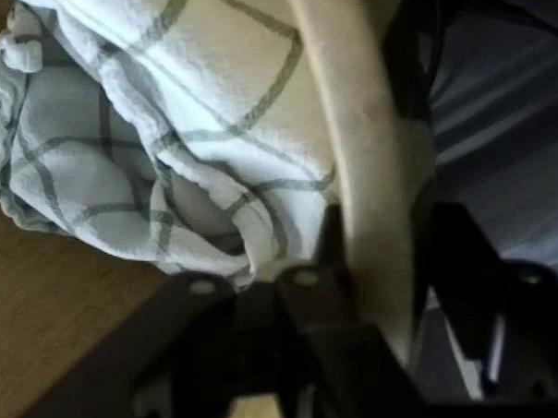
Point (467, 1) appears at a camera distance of 406mm.
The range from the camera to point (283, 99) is 161mm.
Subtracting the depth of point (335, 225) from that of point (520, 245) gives 180mm.
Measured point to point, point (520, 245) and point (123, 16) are 232mm apart.
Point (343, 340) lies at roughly 101mm from the camera.
